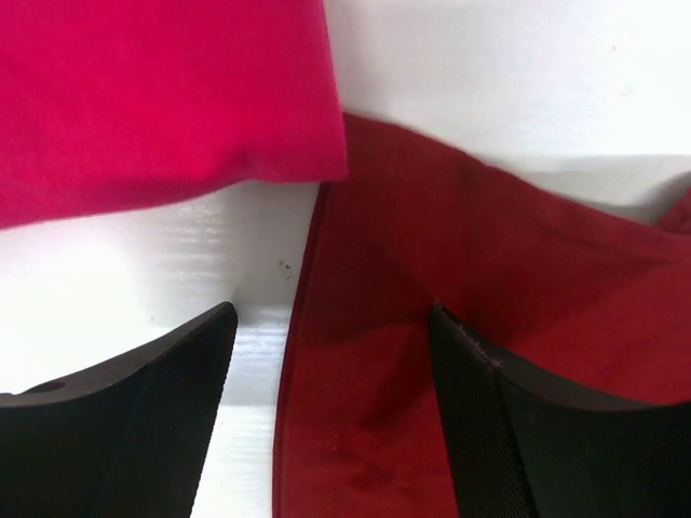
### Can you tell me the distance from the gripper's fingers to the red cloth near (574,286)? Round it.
Roughly 9 centimetres.

